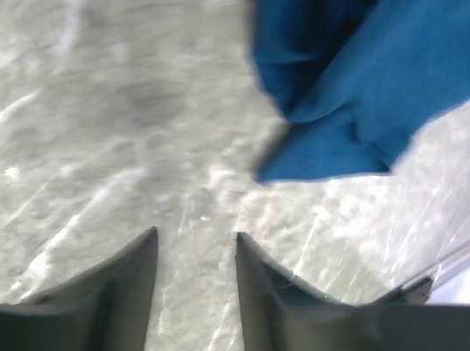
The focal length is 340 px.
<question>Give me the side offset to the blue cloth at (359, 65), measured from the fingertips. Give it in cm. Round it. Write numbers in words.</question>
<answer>Eleven centimetres to the right</answer>
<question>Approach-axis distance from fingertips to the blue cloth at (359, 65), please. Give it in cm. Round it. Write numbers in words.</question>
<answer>Fourteen centimetres</answer>
